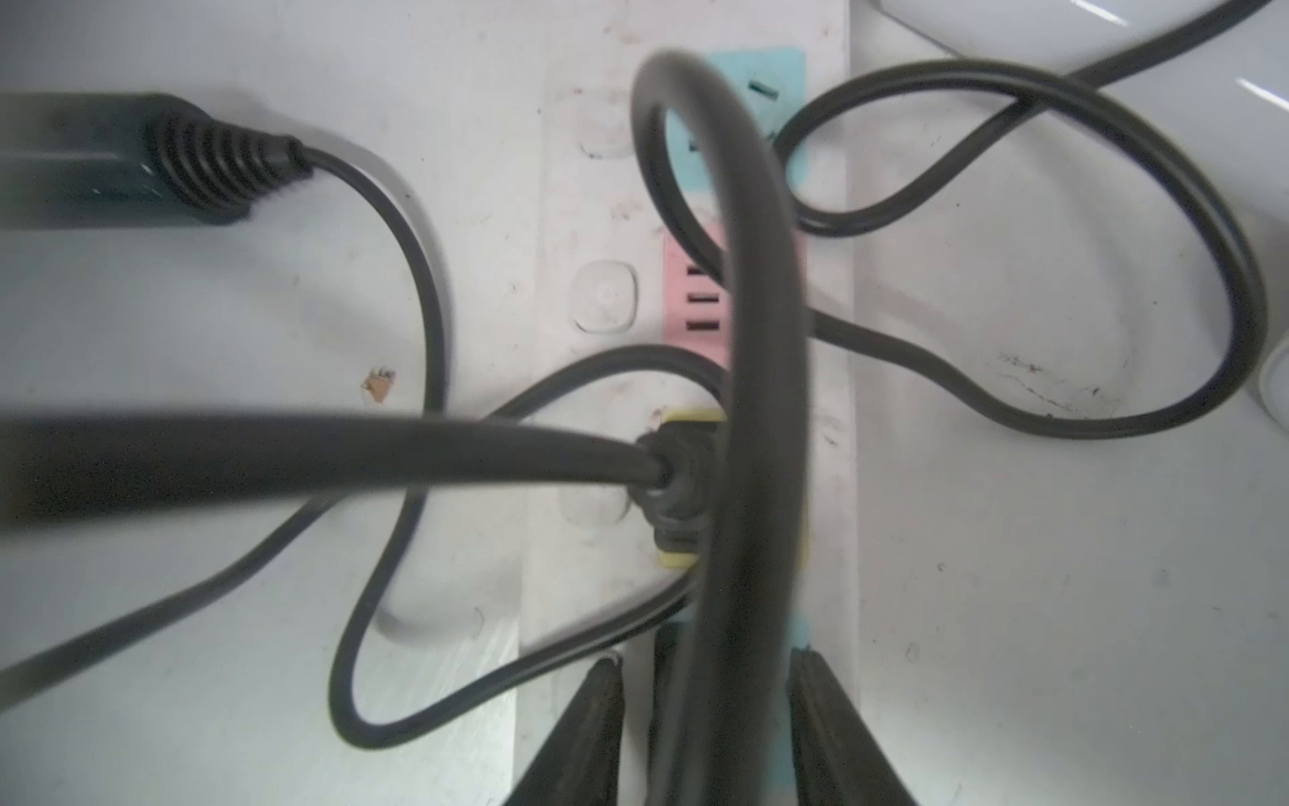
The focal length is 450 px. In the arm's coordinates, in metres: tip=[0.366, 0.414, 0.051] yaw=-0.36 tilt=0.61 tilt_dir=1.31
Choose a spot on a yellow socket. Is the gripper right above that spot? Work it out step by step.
Yellow socket: pixel (688, 416)
Where the gripper would land: (690, 673)
Gap right in the image ≈ 0.000 m
Gap up in the image ≈ 0.052 m
Image right, in the arm's axes = (cos(yaw), sin(yaw)) = (cos(-0.36), sin(-0.36)) = (0.936, -0.352)
Image up, in the arm's axes = (-sin(yaw), cos(yaw)) = (0.352, 0.936)
Move = gap right · image right + gap up · image up = 0.000 · (0.936, -0.352) + 0.052 · (0.352, 0.936) = (0.018, 0.049) m
Target = tip + move = (0.366, 0.414) + (0.018, 0.049) = (0.384, 0.463) m
Distance to move = √(0.018² + 0.049²) = 0.052 m
Lined up (within 0.02 m)? 0.052 ≥ 0.02, so no
